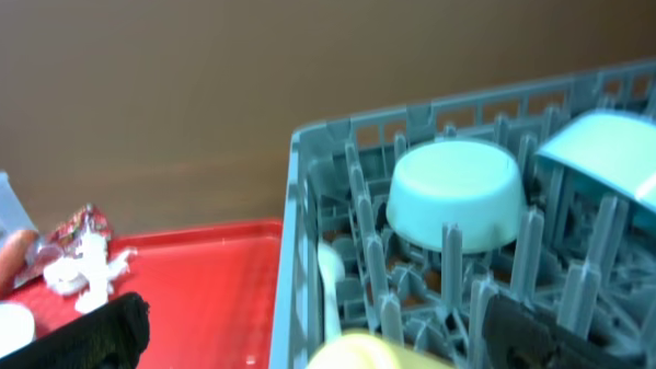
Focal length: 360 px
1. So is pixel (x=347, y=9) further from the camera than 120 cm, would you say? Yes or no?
no
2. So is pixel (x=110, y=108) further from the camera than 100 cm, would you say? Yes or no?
no
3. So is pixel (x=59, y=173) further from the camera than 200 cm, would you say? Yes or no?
no
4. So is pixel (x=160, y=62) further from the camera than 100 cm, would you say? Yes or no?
no
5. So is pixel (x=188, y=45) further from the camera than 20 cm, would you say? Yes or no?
yes
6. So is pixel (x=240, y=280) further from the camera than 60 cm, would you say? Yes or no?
no
